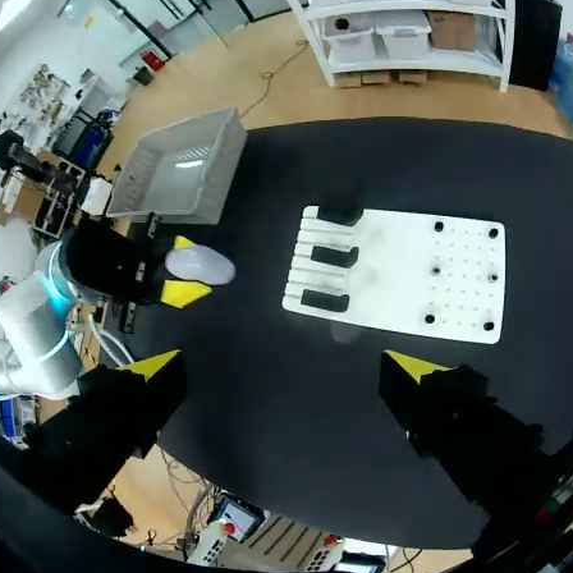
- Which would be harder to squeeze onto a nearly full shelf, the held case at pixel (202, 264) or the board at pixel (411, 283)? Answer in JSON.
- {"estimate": "the board"}
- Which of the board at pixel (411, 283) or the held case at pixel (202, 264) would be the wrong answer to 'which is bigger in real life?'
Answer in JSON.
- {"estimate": "the held case"}
